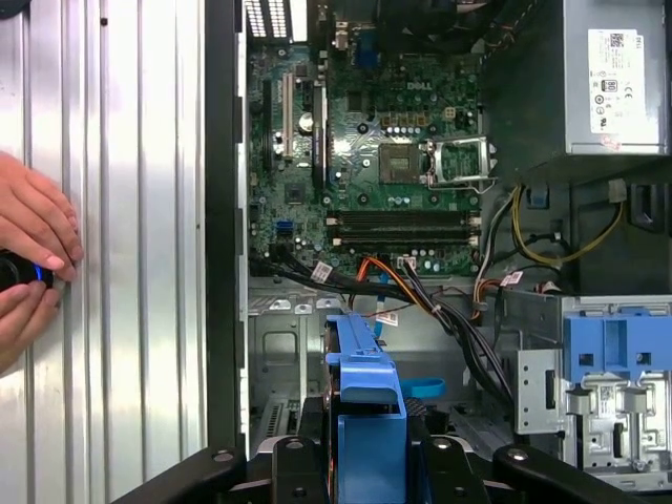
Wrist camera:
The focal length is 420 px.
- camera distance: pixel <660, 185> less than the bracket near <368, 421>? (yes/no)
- No
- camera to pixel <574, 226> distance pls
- About 45.3cm.
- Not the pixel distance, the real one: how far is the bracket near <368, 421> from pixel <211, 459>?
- Close to 4.8cm.
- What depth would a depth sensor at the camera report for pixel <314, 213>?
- I'd estimate 43.5cm.
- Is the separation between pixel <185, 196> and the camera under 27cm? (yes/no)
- No
